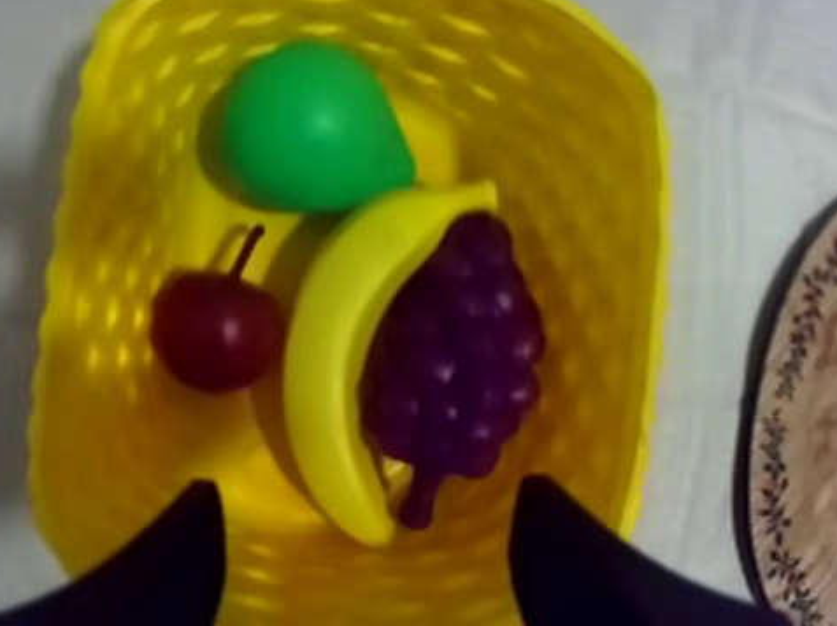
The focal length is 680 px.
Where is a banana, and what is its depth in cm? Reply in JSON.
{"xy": [336, 353], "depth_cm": 25.7}
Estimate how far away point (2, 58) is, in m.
0.295
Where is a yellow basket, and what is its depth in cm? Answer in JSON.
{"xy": [590, 230], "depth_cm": 24.2}
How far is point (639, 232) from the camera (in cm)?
21.7
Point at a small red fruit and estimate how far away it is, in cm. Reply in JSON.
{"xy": [216, 330], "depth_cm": 25.4}
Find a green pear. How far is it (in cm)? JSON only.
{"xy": [307, 130], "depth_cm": 25.0}
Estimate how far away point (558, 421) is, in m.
0.249
